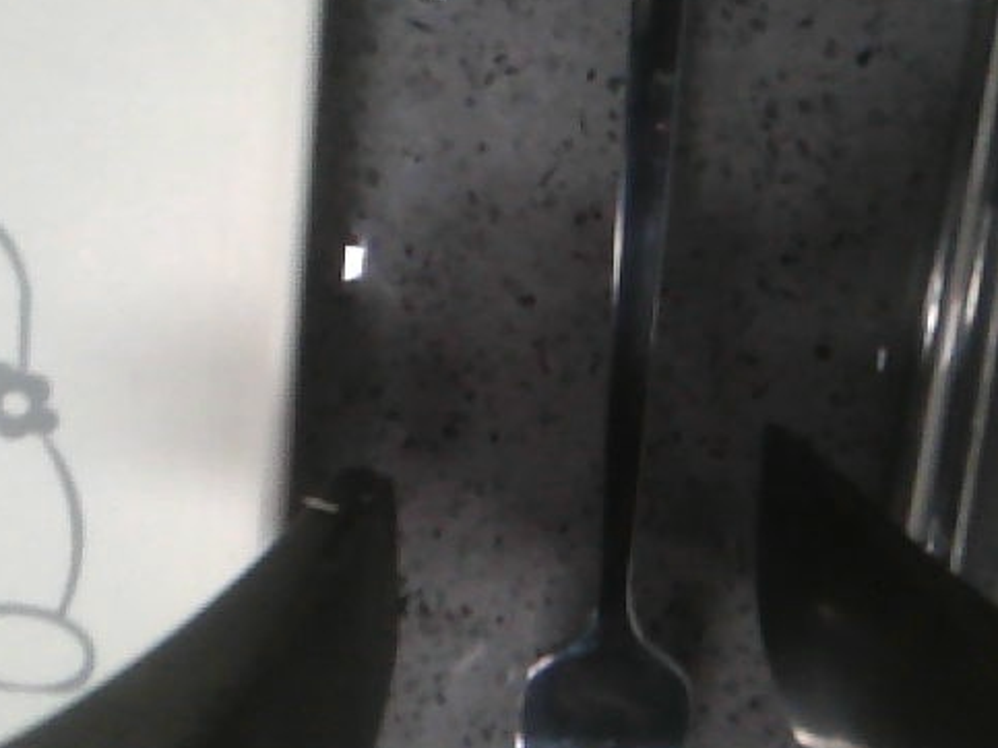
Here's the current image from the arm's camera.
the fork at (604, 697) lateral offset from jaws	right by 0.1 in
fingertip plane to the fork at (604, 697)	0.9 in
